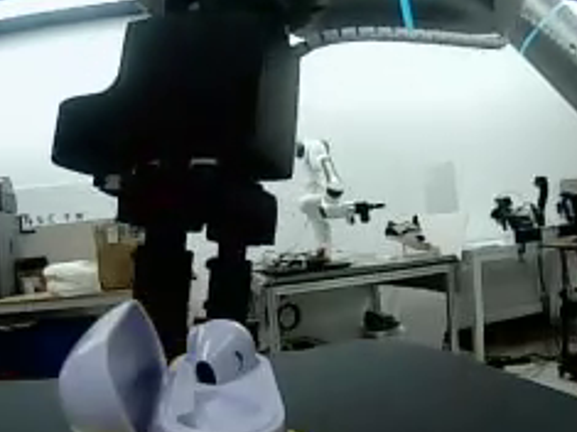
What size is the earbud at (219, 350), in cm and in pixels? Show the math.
Physical span: about 1.5 cm
Endpoints: (190, 362), (252, 338)
Span in pixels = sqrt((252 - 190)^2 + (362 - 338)^2) = 66 px
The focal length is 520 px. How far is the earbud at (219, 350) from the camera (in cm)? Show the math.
Depth = focal length * physical span / span in pixels = 520 * 1.5 / 66 = 11.8 cm
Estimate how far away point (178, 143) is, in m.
0.20
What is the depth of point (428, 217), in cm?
271.6
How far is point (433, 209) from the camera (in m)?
2.88
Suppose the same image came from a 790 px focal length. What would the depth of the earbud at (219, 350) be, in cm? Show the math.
Depth = focal length * physical span / span in pixels = 790 * 1.5 / 66 = 18.0 cm
